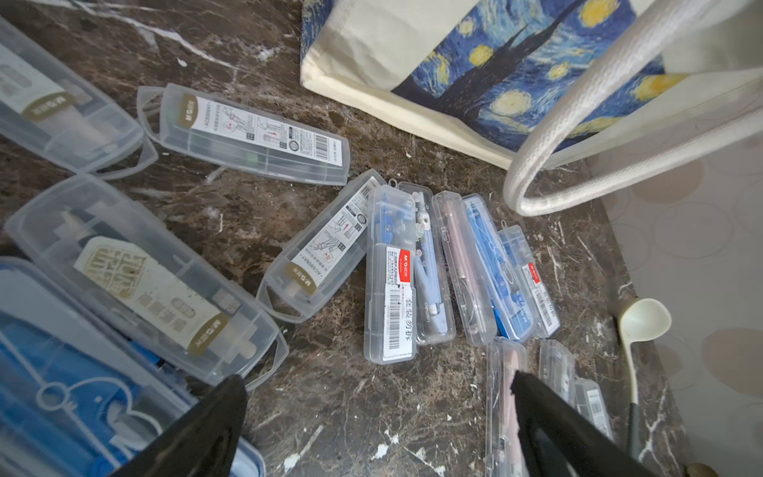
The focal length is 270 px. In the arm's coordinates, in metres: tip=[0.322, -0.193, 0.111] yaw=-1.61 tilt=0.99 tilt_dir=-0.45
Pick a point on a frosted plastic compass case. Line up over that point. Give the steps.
Frosted plastic compass case: at (435, 325)
Spot straight below the gripper: (298, 376)
Error right in the picture: about 0.106 m
Error up in the picture: about 0.034 m
Picture right, in the arm's axes = (cos(yaw), sin(yaw)) = (cos(-1.61), sin(-1.61)) = (-0.039, -0.999)
Picture up, in the arm's axes = (-sin(yaw), cos(yaw)) = (0.999, -0.039)
Move = error right * picture right + error up * picture up = 0.106 * (-0.039, -0.999) + 0.034 * (0.999, -0.039) = (0.030, -0.107) m
Target = tip + move = (0.322, -0.193) + (0.030, -0.107) = (0.352, -0.300) m
Length of the move = sqrt(0.030^2 + (-0.107)^2) = 0.111 m
Lined up already (within 0.02 m)? 0.111 >= 0.02, so no
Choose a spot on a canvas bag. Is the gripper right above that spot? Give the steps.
Canvas bag: at (459, 70)
Spot straight below the gripper: (298, 376)
Error right in the picture: about 0.069 m
Error up in the picture: about 0.198 m
Picture right, in the arm's axes = (cos(yaw), sin(yaw)) = (cos(-1.61), sin(-1.61)) = (-0.039, -0.999)
Picture up, in the arm's axes = (-sin(yaw), cos(yaw)) = (0.999, -0.039)
Move = error right * picture right + error up * picture up = 0.069 * (-0.039, -0.999) + 0.198 * (0.999, -0.039) = (0.195, -0.077) m
Target = tip + move = (0.322, -0.193) + (0.195, -0.077) = (0.517, -0.270) m
Length of the move = sqrt(0.195^2 + (-0.077)^2) = 0.210 m
Lined up (within 0.02 m)? 0.210 >= 0.02, so no
